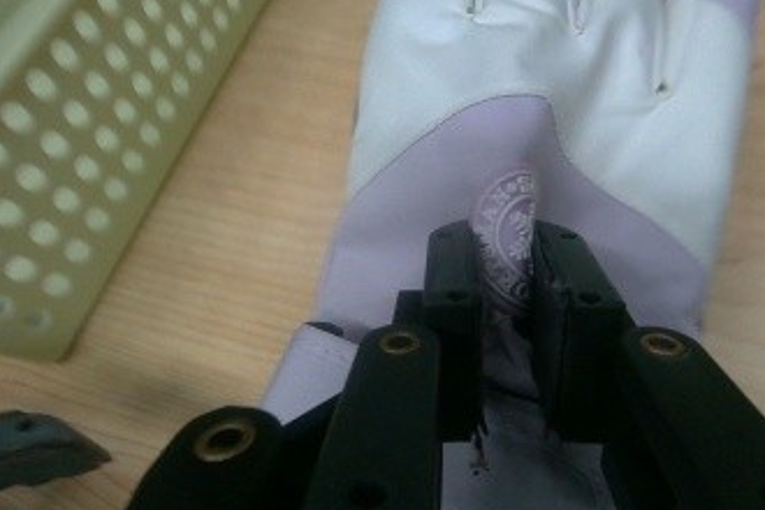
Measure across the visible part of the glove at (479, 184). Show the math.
Real size ≈ 9.5 cm
Edge pixels: (352, 157), (717, 235)
Apparent size = sqrt((717 - 352)^2 + (235 - 157)^2) = 373 px
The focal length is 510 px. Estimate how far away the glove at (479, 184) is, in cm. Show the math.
Depth = focal length * real size / apparent size = 510 * 9.5 / 373 = 13.0 cm
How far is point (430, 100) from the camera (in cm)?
12.0
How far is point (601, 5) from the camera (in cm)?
14.2
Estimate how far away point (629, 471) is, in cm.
7.0
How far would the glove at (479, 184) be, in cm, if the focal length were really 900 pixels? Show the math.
Depth = focal length * real size / apparent size = 900 * 9.5 / 373 = 22.9 cm
